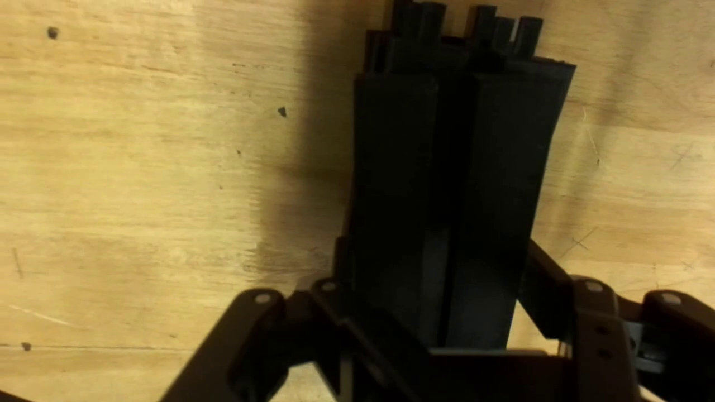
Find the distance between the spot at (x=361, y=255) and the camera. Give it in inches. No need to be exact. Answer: The spot at (x=361, y=255) sits about 6 in away.
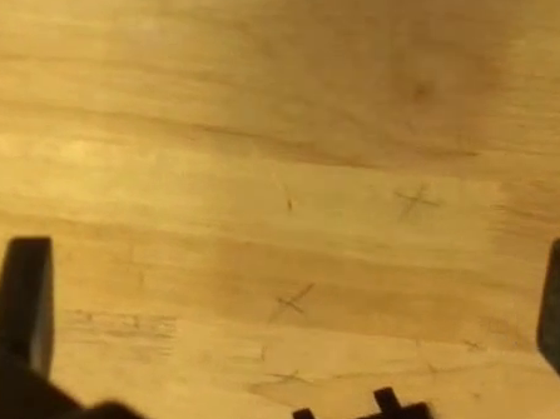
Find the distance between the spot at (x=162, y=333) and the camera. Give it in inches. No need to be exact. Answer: The spot at (x=162, y=333) sits about 15 in away.
